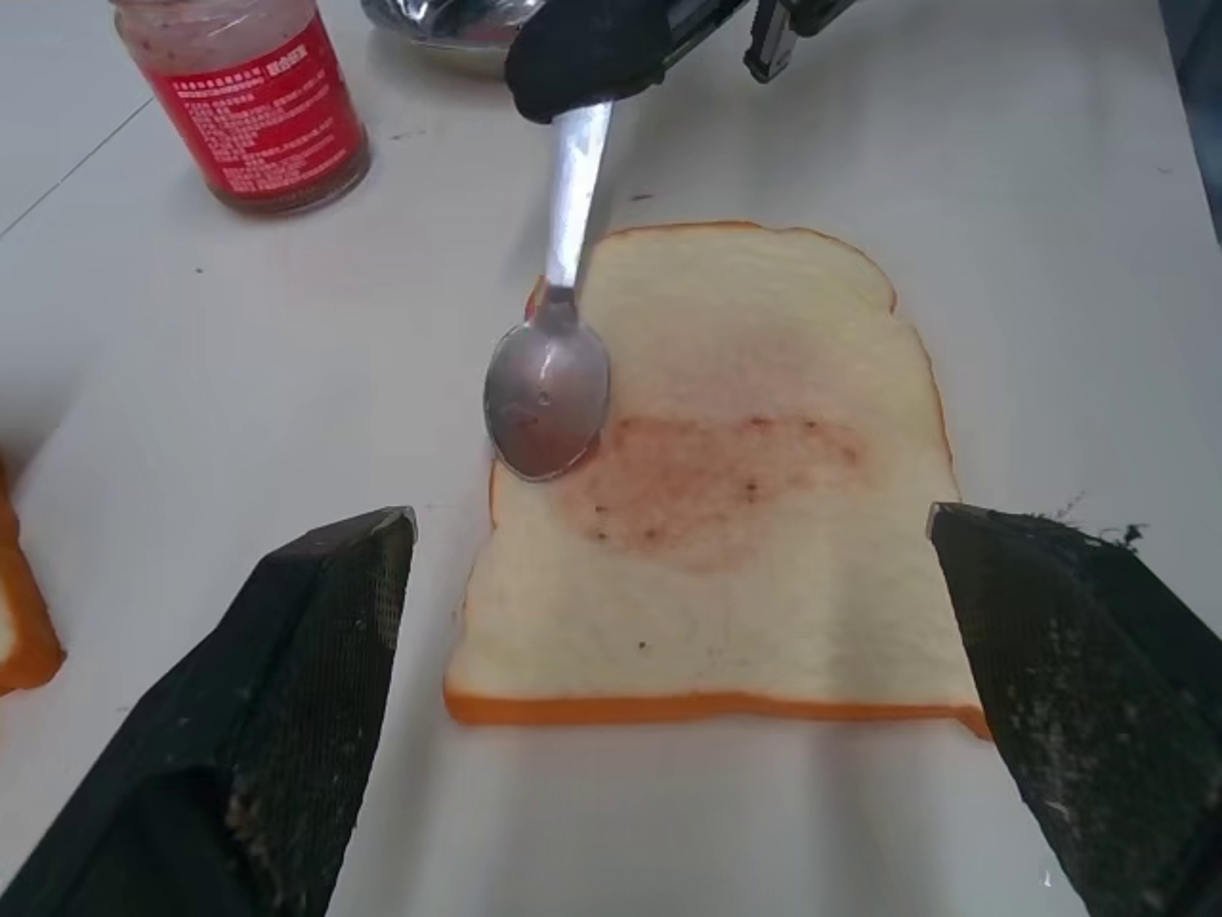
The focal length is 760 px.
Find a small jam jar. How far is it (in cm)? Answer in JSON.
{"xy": [243, 75], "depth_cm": 21.2}
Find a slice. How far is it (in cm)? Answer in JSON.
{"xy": [732, 562], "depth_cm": 15.0}
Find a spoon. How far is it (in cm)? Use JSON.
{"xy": [548, 371], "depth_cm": 18.1}
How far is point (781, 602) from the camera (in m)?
0.144
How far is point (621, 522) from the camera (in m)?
0.157
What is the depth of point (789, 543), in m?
0.151
